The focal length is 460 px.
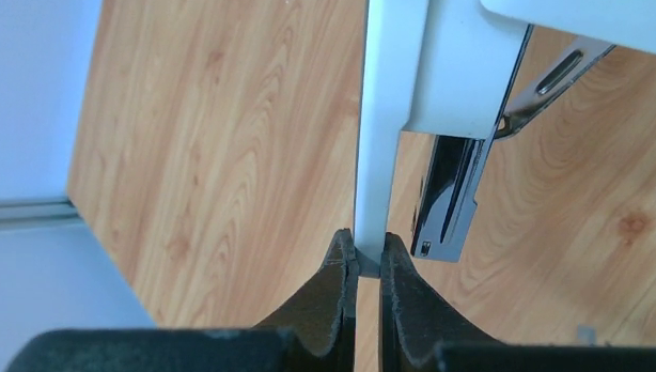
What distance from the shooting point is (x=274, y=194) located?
0.374m

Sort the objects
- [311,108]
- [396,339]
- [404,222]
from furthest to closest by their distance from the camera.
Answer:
[311,108], [404,222], [396,339]

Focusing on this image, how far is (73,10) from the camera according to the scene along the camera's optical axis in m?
0.579

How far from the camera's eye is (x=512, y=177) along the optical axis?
0.241 meters

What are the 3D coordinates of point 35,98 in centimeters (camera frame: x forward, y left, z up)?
(60.9, 36.1, 10.8)

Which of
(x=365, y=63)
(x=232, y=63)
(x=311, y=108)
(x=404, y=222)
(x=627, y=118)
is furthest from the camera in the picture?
(x=232, y=63)

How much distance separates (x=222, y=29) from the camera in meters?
0.411

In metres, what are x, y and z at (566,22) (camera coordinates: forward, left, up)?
(0.082, -0.044, 0.030)

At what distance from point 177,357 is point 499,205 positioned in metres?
0.238

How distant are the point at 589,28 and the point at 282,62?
0.988 ft

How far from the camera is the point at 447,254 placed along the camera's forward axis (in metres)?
0.133

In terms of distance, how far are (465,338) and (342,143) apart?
0.844ft

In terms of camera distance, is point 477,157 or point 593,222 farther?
point 593,222

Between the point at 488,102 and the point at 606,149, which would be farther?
the point at 606,149

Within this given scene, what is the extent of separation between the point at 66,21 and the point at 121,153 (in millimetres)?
179

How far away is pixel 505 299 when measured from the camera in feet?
0.809

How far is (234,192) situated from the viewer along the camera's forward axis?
409mm

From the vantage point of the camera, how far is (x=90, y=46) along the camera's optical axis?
2.017 ft

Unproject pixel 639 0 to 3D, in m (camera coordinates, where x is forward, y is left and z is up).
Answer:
(0.072, -0.052, 0.031)

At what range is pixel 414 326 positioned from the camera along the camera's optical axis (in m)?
0.076

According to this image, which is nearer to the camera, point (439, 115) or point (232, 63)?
point (439, 115)

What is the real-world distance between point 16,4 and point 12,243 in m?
0.290

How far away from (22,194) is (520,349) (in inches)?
30.01
